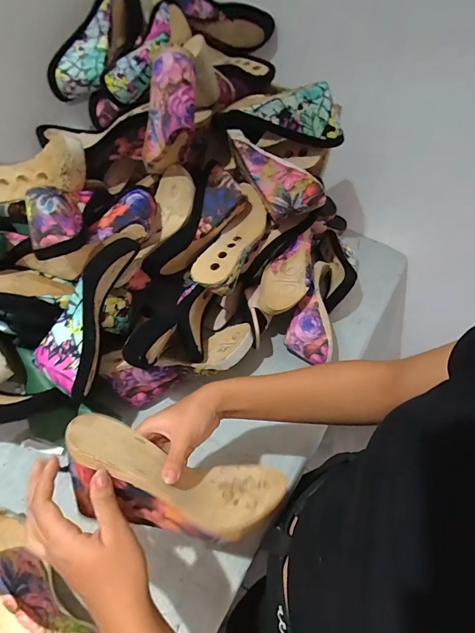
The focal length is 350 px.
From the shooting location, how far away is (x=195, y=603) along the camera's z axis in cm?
42.7

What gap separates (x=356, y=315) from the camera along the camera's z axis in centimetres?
71.2

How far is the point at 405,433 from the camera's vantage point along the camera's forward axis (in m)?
0.221

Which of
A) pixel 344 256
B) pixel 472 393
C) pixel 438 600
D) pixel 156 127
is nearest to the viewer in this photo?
pixel 438 600

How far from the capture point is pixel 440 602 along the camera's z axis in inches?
6.09

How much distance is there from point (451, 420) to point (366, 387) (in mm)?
173

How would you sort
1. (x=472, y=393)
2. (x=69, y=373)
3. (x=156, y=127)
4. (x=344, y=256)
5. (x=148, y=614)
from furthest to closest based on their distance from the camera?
(x=344, y=256)
(x=156, y=127)
(x=69, y=373)
(x=148, y=614)
(x=472, y=393)

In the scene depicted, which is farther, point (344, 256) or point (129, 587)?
point (344, 256)

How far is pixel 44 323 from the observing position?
0.571 metres

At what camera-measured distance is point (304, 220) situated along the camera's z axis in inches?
24.39

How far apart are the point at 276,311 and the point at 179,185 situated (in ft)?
0.889

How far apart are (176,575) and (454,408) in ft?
1.363

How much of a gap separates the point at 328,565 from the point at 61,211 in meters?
0.458

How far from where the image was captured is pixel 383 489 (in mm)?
216

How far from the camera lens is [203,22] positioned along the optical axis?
69.3cm

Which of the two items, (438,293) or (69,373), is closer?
(69,373)

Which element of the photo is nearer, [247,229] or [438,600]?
[438,600]

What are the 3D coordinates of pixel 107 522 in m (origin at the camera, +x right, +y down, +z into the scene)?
(-0.104, 0.165, 0.282)

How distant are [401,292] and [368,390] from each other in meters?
0.631

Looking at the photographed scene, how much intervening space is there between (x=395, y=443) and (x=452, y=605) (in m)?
0.086

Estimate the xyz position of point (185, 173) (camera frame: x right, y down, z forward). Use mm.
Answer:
(-88, -244, 599)

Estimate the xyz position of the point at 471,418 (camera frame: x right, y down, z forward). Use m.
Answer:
(0.129, 0.056, 0.194)

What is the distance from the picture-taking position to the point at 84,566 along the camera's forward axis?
0.260m
